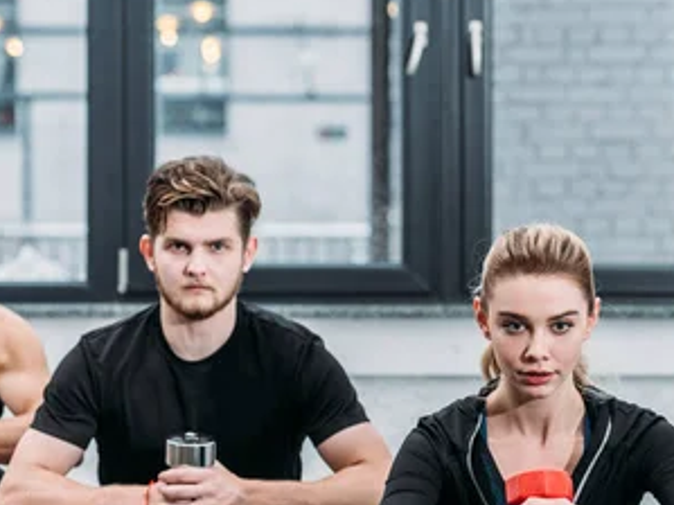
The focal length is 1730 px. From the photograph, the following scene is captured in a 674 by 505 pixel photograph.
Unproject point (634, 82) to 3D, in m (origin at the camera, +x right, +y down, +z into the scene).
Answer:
(0.89, -0.51, 5.14)

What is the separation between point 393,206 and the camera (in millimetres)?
5016

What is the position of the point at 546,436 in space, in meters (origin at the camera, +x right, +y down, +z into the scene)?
(0.31, 0.27, 2.56)

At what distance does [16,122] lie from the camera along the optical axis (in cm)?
528

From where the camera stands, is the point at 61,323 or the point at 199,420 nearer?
the point at 199,420

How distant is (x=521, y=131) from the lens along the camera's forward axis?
200 inches

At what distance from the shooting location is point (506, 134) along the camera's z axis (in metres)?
5.05

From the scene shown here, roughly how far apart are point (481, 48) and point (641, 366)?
3.29ft

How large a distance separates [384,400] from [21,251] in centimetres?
120

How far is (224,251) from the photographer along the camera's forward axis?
304cm

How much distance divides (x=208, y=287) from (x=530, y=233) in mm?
728

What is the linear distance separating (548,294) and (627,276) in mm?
2481

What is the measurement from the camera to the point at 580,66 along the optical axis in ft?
16.7

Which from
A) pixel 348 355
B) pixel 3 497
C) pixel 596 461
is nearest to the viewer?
pixel 596 461

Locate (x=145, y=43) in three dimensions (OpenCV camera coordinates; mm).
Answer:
(-534, -583, 4937)

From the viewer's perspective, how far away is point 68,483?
3.01 metres

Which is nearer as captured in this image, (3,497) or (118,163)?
(3,497)

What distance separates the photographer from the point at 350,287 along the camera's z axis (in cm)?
489

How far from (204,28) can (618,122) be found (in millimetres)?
1266

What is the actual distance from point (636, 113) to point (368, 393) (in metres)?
1.21

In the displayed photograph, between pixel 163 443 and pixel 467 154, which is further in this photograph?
pixel 467 154

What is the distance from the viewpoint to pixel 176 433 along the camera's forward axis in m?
3.09

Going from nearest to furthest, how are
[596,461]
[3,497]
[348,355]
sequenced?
1. [596,461]
2. [3,497]
3. [348,355]
